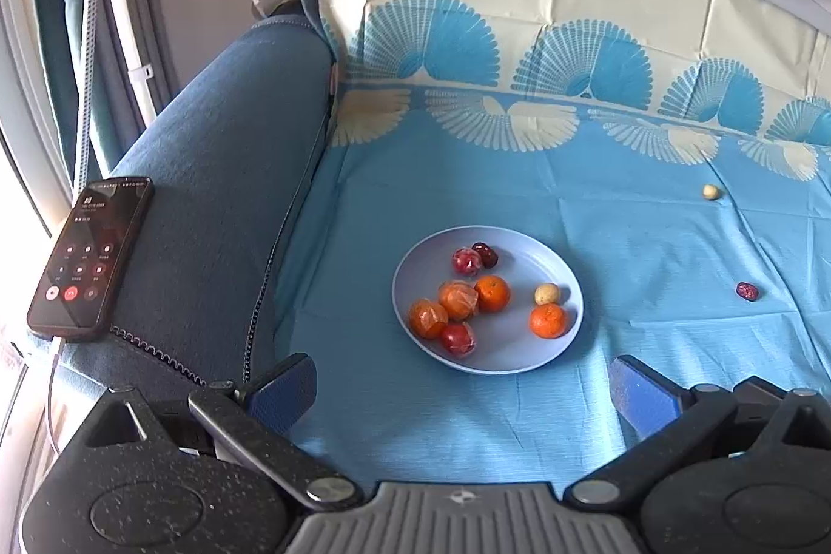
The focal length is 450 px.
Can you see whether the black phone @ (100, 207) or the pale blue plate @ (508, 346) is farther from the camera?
the pale blue plate
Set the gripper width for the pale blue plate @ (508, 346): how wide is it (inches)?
7.6 inches
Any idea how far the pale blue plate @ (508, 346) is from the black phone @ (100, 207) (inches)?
15.3 inches
